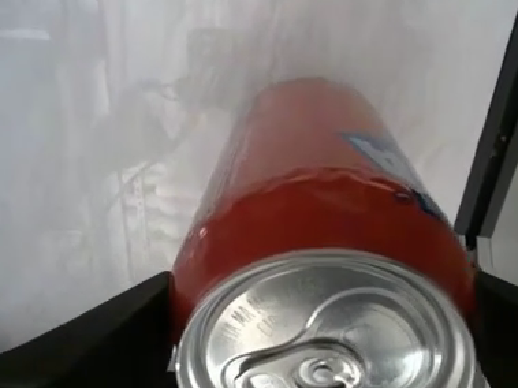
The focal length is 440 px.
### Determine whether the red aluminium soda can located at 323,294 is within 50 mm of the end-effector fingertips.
yep

